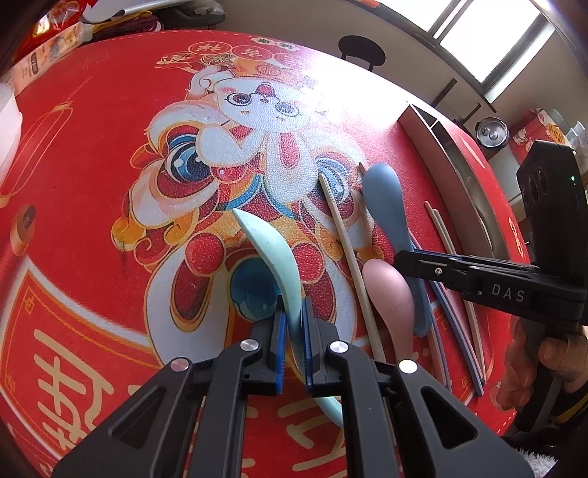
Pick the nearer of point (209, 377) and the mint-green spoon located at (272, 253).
point (209, 377)

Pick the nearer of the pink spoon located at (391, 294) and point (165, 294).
point (165, 294)

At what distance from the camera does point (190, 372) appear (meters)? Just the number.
0.062

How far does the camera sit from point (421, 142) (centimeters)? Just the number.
26.7

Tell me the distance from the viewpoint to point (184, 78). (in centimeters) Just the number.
19.2

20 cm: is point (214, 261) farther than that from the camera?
no

